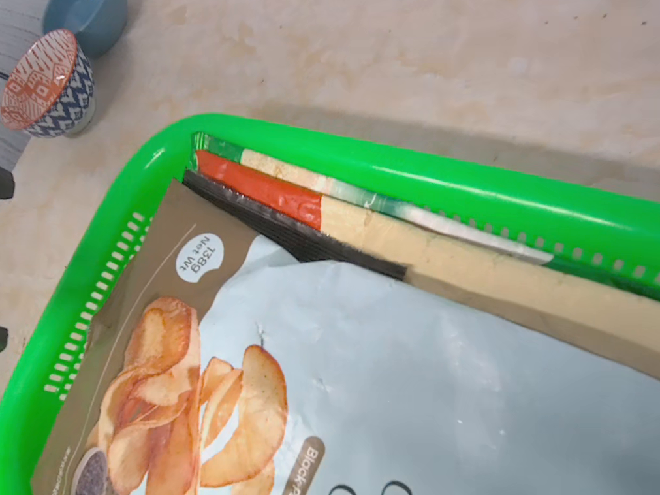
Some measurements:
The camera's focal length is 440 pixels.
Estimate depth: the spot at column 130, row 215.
0.290 m

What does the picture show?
A close view of snack packaging in a green plastic basket, with two small bowls nearby on a pale surface.

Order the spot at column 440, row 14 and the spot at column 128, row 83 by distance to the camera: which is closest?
The spot at column 440, row 14

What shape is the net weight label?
Roughly round, like an oval.

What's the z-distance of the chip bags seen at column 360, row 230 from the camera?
0.208 m

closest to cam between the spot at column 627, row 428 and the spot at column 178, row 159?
The spot at column 627, row 428

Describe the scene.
A bright green plastic basket with slotted sides sits on a pale, marbled surface, holding a brown and light blue snack bag with pictures of chips on it. Behind that bag is other packaging in cream, red and green. Two small bowls, one patterned and one plain blue, are at the upper left.

